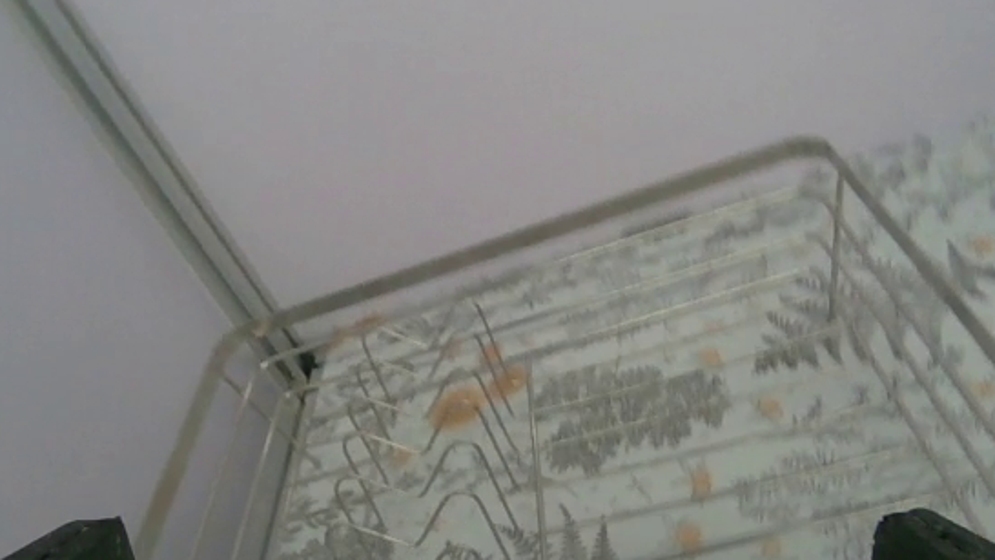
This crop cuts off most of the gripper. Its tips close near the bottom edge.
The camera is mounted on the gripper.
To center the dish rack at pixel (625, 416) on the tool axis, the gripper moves 0.083 m to the right and 0.217 m down.
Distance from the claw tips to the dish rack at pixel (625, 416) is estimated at 0.410 m.
